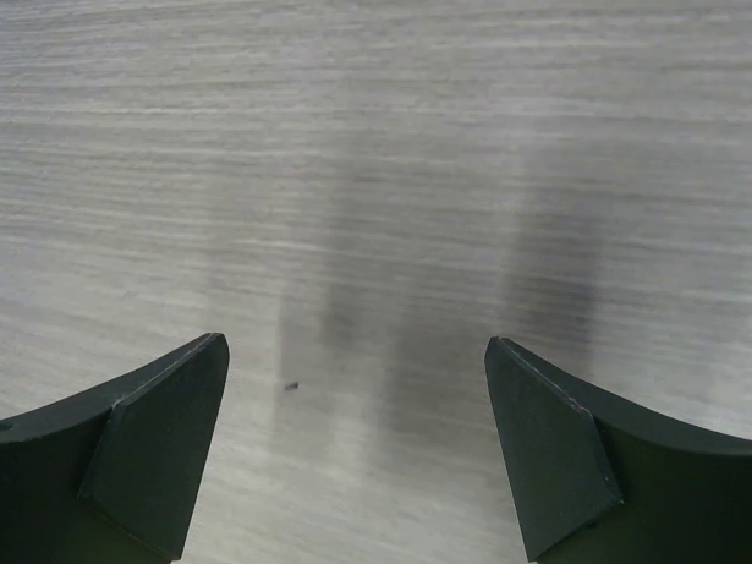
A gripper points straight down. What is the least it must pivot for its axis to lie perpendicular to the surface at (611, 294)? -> 0 deg
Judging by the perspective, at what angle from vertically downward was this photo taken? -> 18 deg
